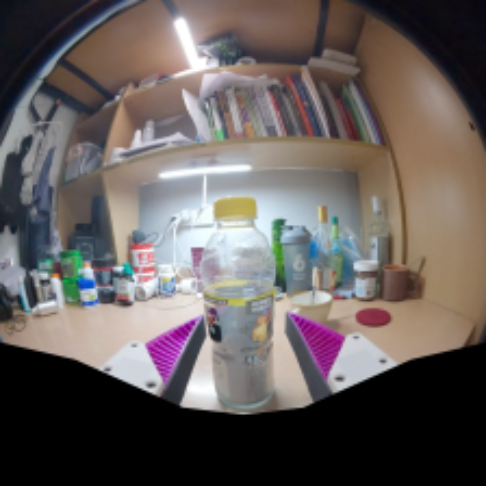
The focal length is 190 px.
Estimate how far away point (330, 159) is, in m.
0.590
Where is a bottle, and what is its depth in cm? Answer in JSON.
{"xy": [237, 304], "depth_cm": 14.5}
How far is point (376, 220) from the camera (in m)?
0.530
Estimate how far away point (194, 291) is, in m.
0.658
